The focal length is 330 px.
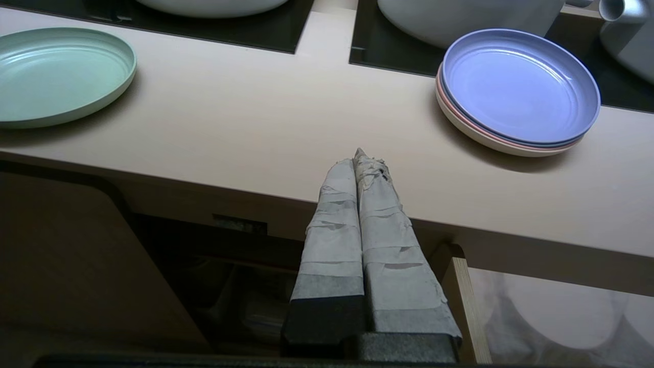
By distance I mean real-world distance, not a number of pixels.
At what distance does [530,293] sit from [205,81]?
76.5 centimetres

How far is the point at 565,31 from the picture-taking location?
0.632 meters

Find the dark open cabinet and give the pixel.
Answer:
(204, 286)

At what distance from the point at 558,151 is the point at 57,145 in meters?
0.538

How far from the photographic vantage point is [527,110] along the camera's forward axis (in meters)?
0.418

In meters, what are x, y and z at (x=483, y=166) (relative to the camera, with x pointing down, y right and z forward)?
(-0.023, 0.181, 0.381)

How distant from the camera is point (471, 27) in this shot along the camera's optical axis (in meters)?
0.496

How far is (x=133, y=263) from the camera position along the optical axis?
0.482 m

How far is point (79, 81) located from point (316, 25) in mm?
351

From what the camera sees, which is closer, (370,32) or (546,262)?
(546,262)

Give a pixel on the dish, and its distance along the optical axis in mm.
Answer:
(56,71), 405 mm

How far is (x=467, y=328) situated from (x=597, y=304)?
0.634 m

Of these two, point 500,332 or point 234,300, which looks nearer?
point 500,332

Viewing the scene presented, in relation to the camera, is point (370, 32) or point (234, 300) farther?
point (234, 300)

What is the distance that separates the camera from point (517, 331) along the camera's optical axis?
69.0cm

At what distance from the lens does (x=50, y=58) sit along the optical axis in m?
0.418

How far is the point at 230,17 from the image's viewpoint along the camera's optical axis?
1.733 ft

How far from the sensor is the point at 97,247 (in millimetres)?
444

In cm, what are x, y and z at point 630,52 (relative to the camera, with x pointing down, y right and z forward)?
(-22.5, 51.0, 55.0)
